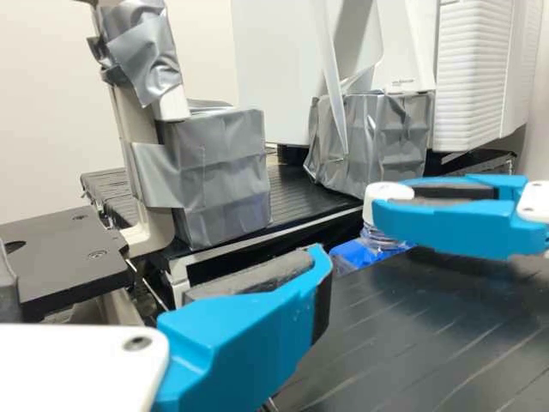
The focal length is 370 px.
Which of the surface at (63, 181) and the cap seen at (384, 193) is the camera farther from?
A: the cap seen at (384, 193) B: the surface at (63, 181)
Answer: B
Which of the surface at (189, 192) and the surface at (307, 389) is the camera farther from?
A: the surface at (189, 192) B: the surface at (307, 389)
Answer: A
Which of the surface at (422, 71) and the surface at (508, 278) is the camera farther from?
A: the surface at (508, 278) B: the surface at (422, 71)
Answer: B
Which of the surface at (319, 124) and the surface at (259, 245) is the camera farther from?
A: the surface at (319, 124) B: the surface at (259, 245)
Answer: A
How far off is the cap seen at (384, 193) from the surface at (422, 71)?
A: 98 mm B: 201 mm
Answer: B
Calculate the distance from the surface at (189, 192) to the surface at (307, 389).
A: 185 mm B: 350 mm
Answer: A
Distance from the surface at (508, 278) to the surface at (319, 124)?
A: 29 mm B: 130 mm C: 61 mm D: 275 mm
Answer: D
